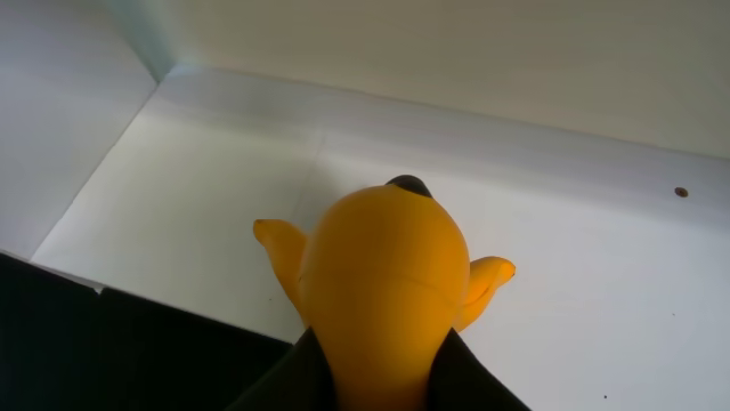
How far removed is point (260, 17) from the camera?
10.27 inches

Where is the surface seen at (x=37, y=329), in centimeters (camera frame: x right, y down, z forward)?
(-20.2, 7.8, 23.2)

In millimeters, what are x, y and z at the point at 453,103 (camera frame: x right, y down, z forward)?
(72, -77, 277)

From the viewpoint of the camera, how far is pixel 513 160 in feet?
0.850

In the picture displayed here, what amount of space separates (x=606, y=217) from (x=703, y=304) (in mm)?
66

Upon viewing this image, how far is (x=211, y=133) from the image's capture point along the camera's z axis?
0.931 ft

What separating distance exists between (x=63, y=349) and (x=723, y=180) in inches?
17.24

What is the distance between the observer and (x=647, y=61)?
0.211 metres

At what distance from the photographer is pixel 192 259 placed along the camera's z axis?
234 millimetres

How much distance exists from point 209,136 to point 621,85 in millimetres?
283

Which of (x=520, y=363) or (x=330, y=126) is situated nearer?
(x=520, y=363)

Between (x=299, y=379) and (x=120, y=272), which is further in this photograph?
(x=120, y=272)

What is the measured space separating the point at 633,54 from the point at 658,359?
16.8 centimetres

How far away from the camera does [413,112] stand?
0.285 meters

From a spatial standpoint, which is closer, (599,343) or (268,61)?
(599,343)

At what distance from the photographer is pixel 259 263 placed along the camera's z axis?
230 mm

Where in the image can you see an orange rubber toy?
(387, 280)

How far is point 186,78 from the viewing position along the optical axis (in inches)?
12.39
